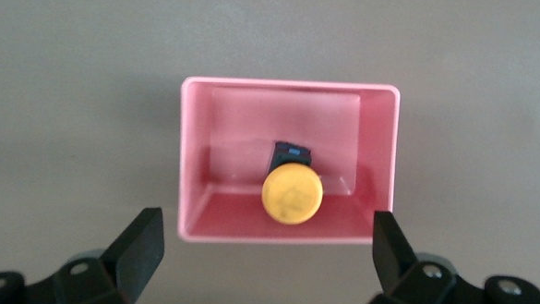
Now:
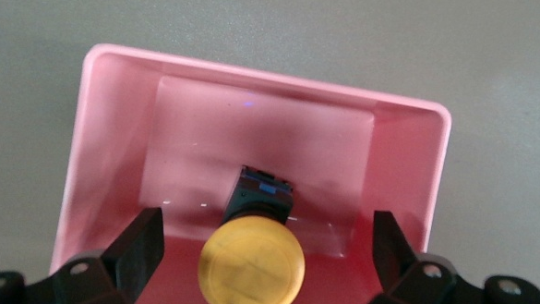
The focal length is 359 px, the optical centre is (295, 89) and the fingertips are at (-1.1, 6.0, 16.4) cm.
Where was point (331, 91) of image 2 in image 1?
[326, 86]
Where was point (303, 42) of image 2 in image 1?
[304, 51]
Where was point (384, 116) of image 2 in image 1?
[365, 96]
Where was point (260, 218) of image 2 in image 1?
[293, 164]
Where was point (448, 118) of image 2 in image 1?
[397, 94]
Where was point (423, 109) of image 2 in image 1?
[383, 90]
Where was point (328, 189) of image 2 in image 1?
[334, 150]
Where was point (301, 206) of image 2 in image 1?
[317, 162]
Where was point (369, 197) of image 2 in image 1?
[362, 151]
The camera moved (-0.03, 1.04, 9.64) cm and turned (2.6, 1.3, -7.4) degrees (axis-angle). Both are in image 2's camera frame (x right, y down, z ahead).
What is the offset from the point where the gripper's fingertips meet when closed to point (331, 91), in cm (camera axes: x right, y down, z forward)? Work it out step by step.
Same point in image 1: (326, 86)
Lens distortion: small
Without the rotation = (326, 86) rotated by (-2.6, -1.3, 7.4) degrees = (317, 106)
Parallax in y = 106 - 91 = 15 px
Pixels from centre = 106 - 89 = 17 px
Depth = (focal length · move down - pixels from centre · move ahead) / parallax = (359 · 1.04 - 17 · 9.64) / 15 = (373.36 - 163.88) / 15 = 209.48 / 15 = 14.0 cm
Right of the camera = (x - centre x) · depth / focal length = (331 - 295) · 14.0 / 359 = 1.4 cm
Down from the camera = (y - centre y) · depth / focal length = (91 - 89) · 14.0 / 359 = 0.1 cm
Offset = (right, down, depth) - fingertips = (1.4, 0.1, 14.0) - (-1.1, 6.0, 16.4) = (2.5, -5.9, -2.4) cm
Would closing now pinch that exact spot? no
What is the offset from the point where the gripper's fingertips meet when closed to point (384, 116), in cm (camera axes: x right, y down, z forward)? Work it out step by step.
Same point in image 1: (365, 96)
Lens distortion: small
Without the rotation = (365, 96) rotated by (-2.6, -1.3, 7.4) degrees = (354, 121)
Parallax in x = 354 - 384 = -30 px
Pixels from centre = 354 - 295 = 59 px
Depth = (focal length · move right - pixels from centre · move ahead) / parallax = (359 · (-0.03) - 59 · 9.64) / (-30) = (-10.77 - 568.76) / (-30) = -579.53 / (-30) = 19.3 cm
Right of the camera = (x - centre x) · depth / focal length = (384 - 295) · 19.3 / 359 = 4.8 cm
Down from the camera = (y - centre y) · depth / focal length = (116 - 89) · 19.3 / 359 = 1.5 cm
Offset = (right, down, depth) - fingertips = (4.8, 1.5, 19.3) - (-1.1, 6.0, 16.4) = (5.9, -4.5, 2.9) cm
Would closing now pinch that exact spot? no
